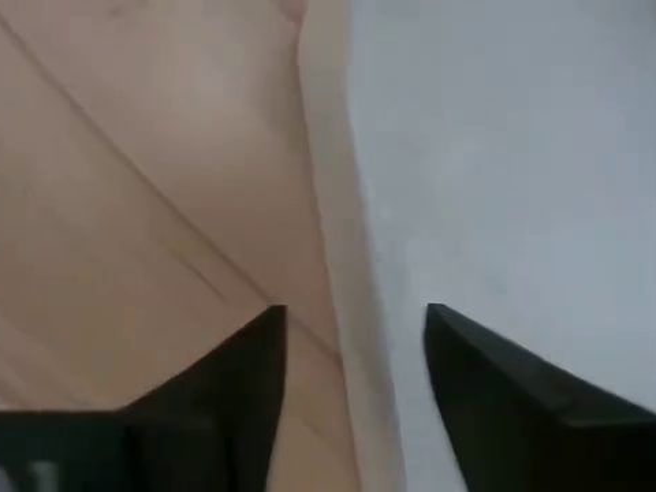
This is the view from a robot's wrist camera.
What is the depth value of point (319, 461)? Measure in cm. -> 15.6 cm.
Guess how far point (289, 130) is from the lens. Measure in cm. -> 13.6 cm.
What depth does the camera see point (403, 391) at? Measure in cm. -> 16.0 cm.
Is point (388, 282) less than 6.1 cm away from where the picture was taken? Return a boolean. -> False
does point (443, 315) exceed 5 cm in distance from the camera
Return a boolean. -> True
